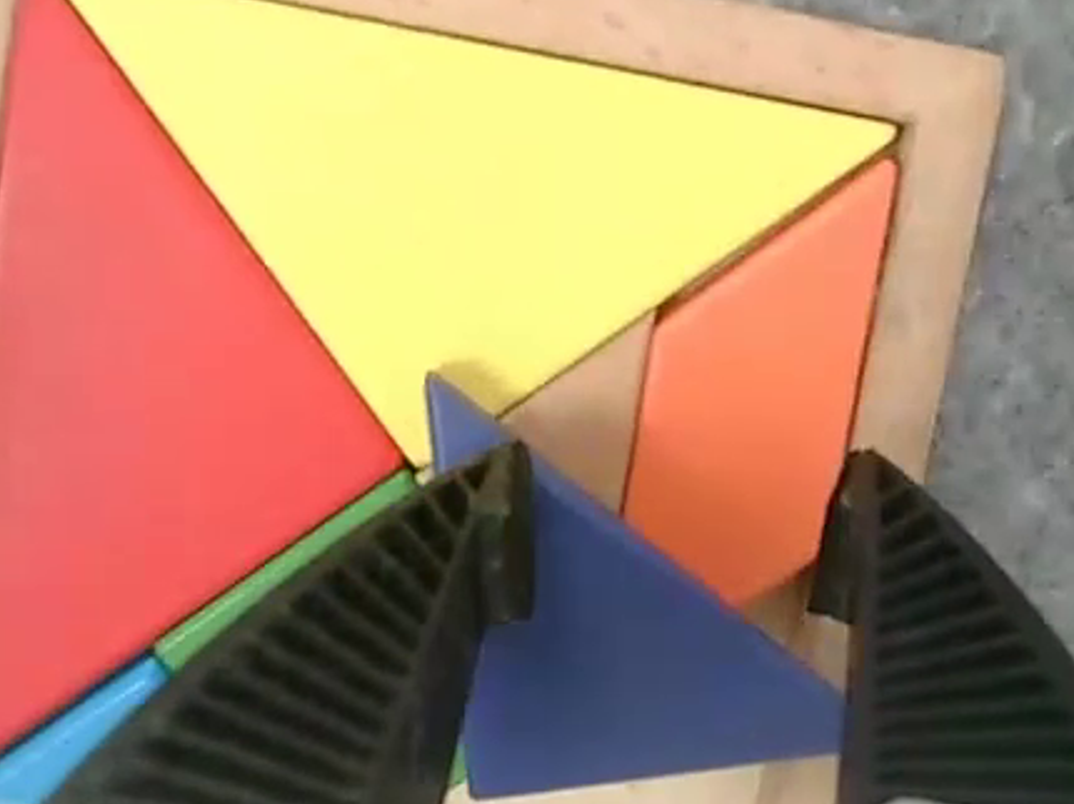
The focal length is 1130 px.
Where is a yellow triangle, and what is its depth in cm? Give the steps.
Position in the image: (465, 205)
Endpoints: (397, 441), (475, 44)
Size in pixels = √((475 − 397)² + (441 − 44)²) = 405 px
Physical size ≈ 4.8 cm
Depth = focal length × physical size ÷ size in pixels = 1130 × 4.8 ÷ 405 = 13.4 cm
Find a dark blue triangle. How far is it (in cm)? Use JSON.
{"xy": [630, 677], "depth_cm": 12.7}
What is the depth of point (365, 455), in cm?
13.4
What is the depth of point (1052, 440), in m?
0.150
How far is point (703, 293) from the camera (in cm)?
13.5
